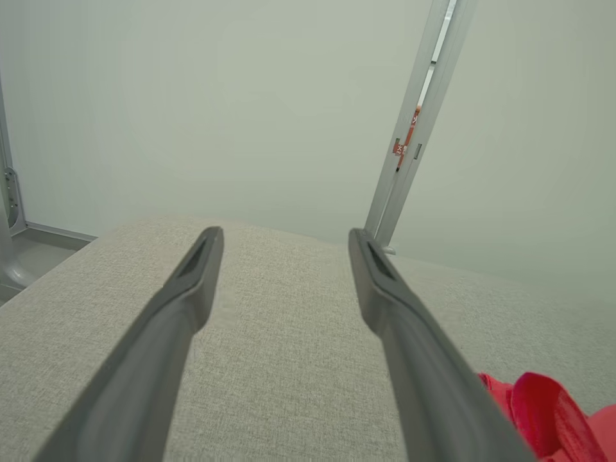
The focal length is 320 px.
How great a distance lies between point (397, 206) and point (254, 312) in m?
0.56

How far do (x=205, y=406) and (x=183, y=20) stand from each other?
73.1cm

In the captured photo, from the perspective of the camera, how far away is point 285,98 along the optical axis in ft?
2.25

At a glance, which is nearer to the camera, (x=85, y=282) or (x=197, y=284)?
(x=197, y=284)

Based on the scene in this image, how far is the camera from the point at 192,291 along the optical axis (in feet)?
0.25

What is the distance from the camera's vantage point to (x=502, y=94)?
0.67m

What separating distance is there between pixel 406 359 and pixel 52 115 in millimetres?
985

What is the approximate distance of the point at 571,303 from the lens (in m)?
0.49

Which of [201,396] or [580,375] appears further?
[580,375]

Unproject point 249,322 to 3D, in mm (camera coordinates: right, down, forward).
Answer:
(-57, 88, 299)

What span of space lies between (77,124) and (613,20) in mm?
1184

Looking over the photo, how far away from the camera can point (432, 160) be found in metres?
0.73

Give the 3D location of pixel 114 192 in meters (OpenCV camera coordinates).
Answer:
(-0.527, -0.106, 0.797)

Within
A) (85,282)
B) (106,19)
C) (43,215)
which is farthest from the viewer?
(43,215)

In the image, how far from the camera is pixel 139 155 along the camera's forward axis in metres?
0.75

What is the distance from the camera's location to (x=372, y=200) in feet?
2.56

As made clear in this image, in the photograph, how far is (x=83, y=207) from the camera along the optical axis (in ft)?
2.69

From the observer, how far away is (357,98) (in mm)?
683

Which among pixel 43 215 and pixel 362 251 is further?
pixel 43 215

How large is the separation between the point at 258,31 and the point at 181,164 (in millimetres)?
356

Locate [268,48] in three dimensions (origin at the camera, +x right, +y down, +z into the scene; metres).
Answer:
(-0.084, -0.390, 0.645)

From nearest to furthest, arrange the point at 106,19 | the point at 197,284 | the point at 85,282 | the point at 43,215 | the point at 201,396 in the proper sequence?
1. the point at 197,284
2. the point at 201,396
3. the point at 85,282
4. the point at 106,19
5. the point at 43,215

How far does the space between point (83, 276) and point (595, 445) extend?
0.44 metres
